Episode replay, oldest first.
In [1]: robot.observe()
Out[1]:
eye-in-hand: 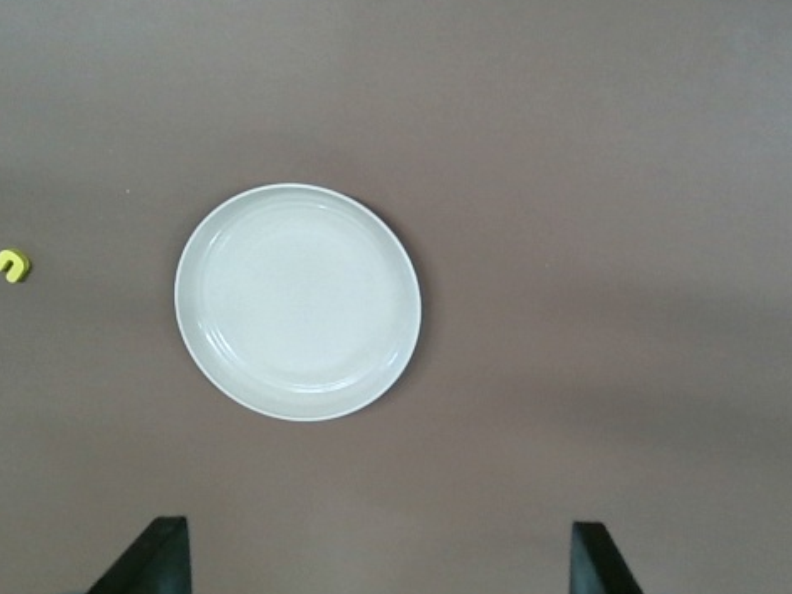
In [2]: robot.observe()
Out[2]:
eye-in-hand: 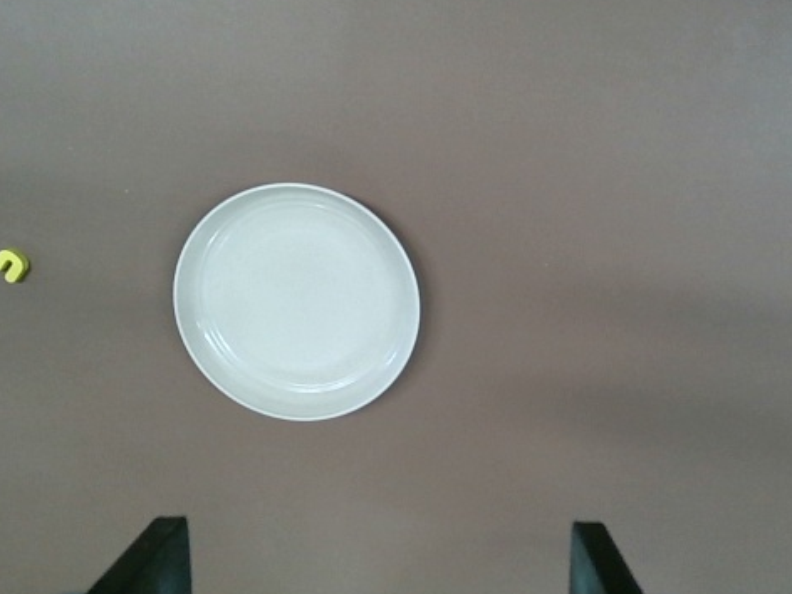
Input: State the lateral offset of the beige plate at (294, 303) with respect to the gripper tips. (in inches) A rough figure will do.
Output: Left by 4 inches
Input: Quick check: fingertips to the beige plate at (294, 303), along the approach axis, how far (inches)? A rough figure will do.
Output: Approximately 15 inches
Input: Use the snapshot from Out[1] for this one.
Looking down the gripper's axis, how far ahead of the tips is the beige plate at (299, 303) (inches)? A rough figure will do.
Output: Approximately 15 inches
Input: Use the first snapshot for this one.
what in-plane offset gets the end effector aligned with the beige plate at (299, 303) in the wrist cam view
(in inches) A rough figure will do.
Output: Left by 4 inches, up by 1 inch
